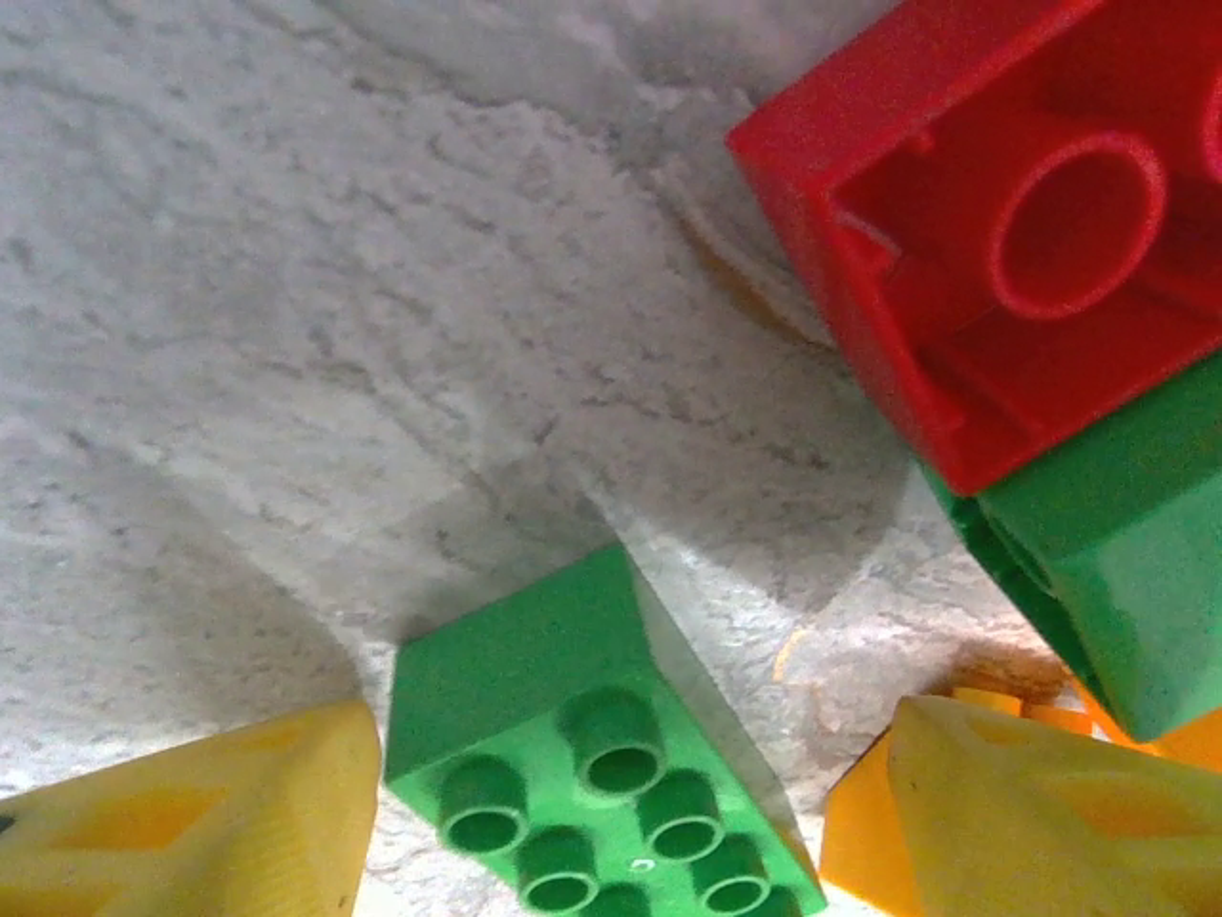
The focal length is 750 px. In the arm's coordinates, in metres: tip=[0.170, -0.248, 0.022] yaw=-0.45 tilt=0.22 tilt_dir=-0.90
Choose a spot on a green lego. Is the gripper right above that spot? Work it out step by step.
Green lego: at (566, 744)
Spot straight below the gripper: (630, 741)
Offset right in the picture ≈ -0.008 m
Offset up in the picture ≈ 0.013 m
Picture right, in the arm's axes = (cos(yaw), sin(yaw)) = (cos(-0.45), sin(-0.45)) = (0.900, -0.435)
Picture up, in the arm's axes = (-sin(yaw), cos(yaw)) = (0.435, 0.900)
Move = offset right · picture right + offset up · picture up = -0.008 · (0.900, -0.435) + 0.013 · (0.435, 0.900) = (-0.002, 0.015) m
Target = tip + move = (0.170, -0.248) + (-0.002, 0.015) = (0.168, -0.233) m
Distance to move = √((-0.002)² + 0.015²) = 0.015 m
Lined up (within 0.02 m)? 0.015 < 0.02, so yes
